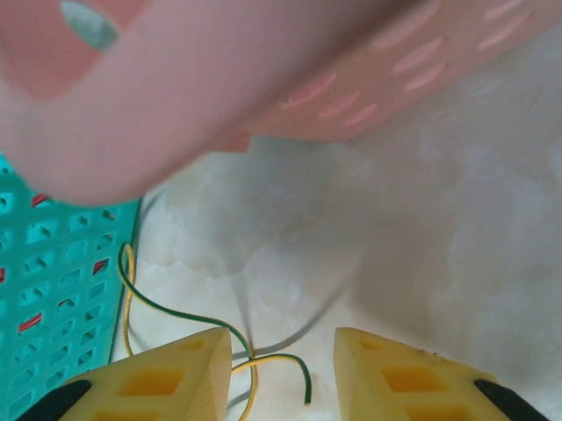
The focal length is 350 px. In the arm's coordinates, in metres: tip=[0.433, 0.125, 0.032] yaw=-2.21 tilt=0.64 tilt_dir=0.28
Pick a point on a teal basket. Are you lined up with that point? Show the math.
Teal basket: at (53, 290)
Where the gripper would land if lowered straight down: (316, 318)
Error right in the picture ~ -0.073 m
Error up in the picture ~ 0.009 m
Picture right, in the arm's axes = (cos(yaw), sin(yaw)) = (cos(-2.21), sin(-2.21)) = (-0.597, -0.803)
Picture up, in the arm's axes = (-sin(yaw), cos(yaw)) = (0.803, -0.597)
Move = error right * picture right + error up * picture up = -0.073 * (-0.597, -0.803) + 0.009 * (0.803, -0.597) = (0.051, 0.053) m
New position = tip + move = (0.433, 0.125) + (0.051, 0.053) = (0.484, 0.178) m
Distance to move = sqrt(0.051**2 + 0.053**2) = 0.074 m
Lined up (within 0.02 m)? 0.074 >= 0.02, so no
